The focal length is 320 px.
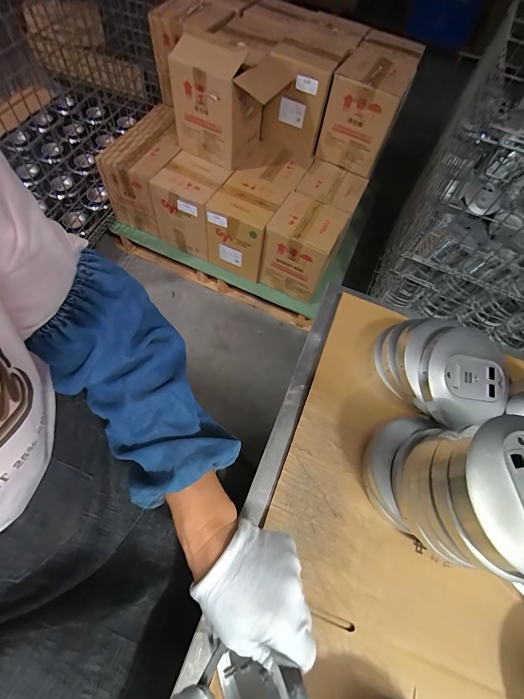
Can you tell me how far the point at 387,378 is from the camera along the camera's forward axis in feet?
1.441

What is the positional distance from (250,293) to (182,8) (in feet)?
3.025

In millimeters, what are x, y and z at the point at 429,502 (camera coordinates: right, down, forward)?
(178, 163, 341)

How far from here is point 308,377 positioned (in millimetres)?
474

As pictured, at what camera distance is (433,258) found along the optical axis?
40.08 inches

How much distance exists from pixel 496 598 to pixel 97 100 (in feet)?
6.807

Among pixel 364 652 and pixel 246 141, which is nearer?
pixel 364 652

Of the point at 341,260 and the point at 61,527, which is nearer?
the point at 61,527

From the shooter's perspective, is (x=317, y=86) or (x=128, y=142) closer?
(x=317, y=86)

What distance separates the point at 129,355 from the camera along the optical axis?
0.288 meters

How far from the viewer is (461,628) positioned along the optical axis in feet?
1.122

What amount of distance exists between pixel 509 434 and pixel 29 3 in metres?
2.151

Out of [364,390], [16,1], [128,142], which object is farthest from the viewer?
[16,1]

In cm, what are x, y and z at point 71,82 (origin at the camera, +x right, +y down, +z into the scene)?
(-86.5, -121.1, 145.0)

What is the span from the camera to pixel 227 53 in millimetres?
915

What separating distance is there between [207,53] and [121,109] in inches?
32.25

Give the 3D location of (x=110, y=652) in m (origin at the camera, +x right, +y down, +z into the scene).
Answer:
(-0.172, 0.344, 0.363)

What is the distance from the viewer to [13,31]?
4.478 ft

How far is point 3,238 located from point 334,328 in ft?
1.398

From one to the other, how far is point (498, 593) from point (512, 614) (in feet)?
0.064

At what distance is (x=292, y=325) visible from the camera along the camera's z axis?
1.307 metres

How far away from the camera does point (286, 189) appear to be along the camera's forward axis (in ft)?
3.700

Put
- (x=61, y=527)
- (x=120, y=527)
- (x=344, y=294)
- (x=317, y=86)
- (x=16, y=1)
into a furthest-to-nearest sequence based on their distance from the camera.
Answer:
1. (x=16, y=1)
2. (x=317, y=86)
3. (x=344, y=294)
4. (x=120, y=527)
5. (x=61, y=527)
